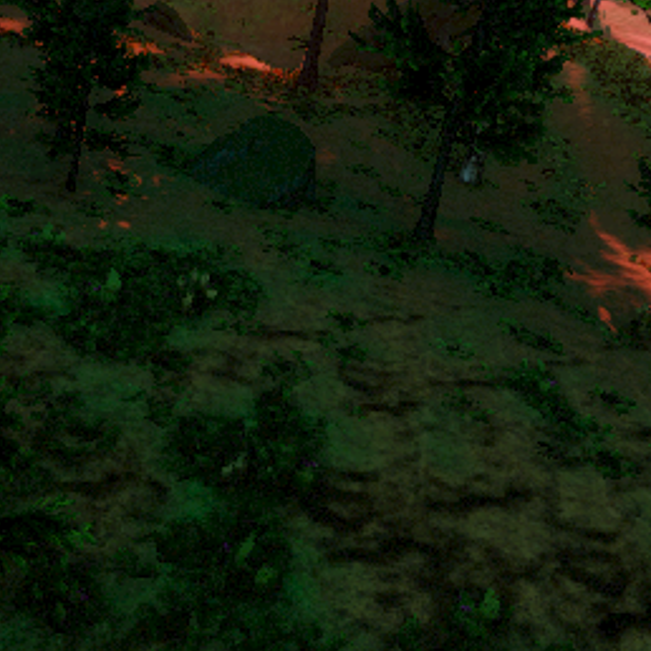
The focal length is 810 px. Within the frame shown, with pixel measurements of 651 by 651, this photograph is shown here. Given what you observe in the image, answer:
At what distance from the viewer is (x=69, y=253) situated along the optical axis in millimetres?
13279

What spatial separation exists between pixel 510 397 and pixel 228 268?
17.4ft

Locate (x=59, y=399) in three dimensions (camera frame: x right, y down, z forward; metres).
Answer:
(-3.06, 0.83, 10.00)

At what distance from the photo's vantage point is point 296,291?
46.4ft

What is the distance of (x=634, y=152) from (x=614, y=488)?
17091mm

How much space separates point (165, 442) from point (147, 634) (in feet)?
9.15

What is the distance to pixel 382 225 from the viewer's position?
18.4m

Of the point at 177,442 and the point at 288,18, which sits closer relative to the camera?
the point at 177,442

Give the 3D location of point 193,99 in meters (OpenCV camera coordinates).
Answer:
(-3.40, -6.00, 21.40)

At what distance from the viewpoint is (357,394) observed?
11518 millimetres

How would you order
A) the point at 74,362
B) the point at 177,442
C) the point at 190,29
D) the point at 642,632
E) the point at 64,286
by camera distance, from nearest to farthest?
the point at 642,632
the point at 177,442
the point at 74,362
the point at 64,286
the point at 190,29

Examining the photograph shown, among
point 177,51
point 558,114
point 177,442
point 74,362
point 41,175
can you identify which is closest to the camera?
point 177,442

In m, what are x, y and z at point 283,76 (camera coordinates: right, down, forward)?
(-1.47, -9.39, 30.06)

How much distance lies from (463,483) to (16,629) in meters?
5.21

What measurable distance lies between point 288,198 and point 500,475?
957cm

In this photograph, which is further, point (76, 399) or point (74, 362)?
point (74, 362)

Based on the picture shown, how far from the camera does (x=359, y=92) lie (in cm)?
2864

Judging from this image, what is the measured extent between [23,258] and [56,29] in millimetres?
5825

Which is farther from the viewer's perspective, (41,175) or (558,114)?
(558,114)

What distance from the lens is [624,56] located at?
1264 inches

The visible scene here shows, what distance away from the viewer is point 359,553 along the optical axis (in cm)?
865

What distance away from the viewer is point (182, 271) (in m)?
13.7

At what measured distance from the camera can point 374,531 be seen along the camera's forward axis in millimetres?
9020
